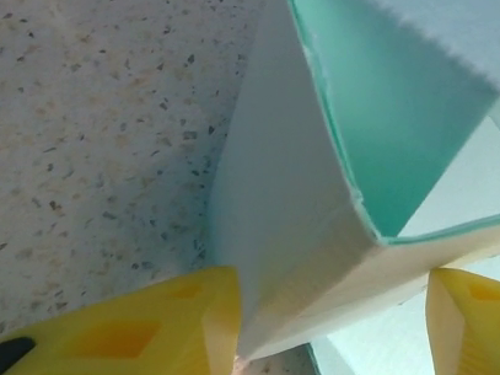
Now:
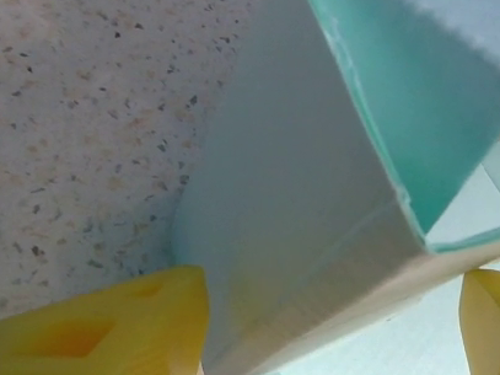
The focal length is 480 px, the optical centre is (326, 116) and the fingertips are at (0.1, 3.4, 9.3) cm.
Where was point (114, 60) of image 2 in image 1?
[112, 23]
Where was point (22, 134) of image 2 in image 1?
[30, 97]
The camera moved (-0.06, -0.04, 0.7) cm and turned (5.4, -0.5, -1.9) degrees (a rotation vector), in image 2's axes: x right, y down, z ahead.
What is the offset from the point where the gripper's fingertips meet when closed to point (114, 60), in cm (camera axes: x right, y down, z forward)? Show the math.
Same point in image 1: (112, 23)
Lens distortion: small
Without the rotation = (112, 23) rotated by (-5.4, 0.5, 1.9) degrees = (122, 63)
Disparity in x = 122 − 114 = 8 px, too small to triangulate
Depth ≈ 15.2 cm
Right of the camera = (x − centre x) × depth / focal length = (114 − 326) × 15.2 / 480 = -6.7 cm
Down from the camera = (y − centre y) × depth / focal length = (60 − 116) × 15.2 / 480 = -1.8 cm
From the fingertips = (right, down, depth) − fingertips = (-6.7, -1.8, 15.2) − (0.1, 3.4, 9.3) = (-6.8, -5.2, 5.9) cm
Between the fingers? no
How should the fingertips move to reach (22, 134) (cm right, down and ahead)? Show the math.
Same point in image 1: (30, 97)
Lens distortion: small
Without the rotation = (30, 97) rotated by (-5.4, 0.5, 1.9) degrees = (36, 133)
Disparity in x = 36 − 22 = 14 px
Pixels from centre = 36 − 326 = -290 px
Depth = (focal length × move right − pixels from centre × move ahead) / disparity = (480 × (-0.06) − (-290) × 0.7) / 14 = (-28.8 − (-203)) / 14 = 174.2 / 14 = 12.4 cm
Right of the camera ≈ -8.0 cm
Down from the camera ≈ 0.5 cm
From the fingertips = (right, down, depth) − fingertips = (-8.0, 0.5, 12.4) − (0.1, 3.4, 9.3) = (-8.1, -2.9, 3.1) cm
Between the fingers? no
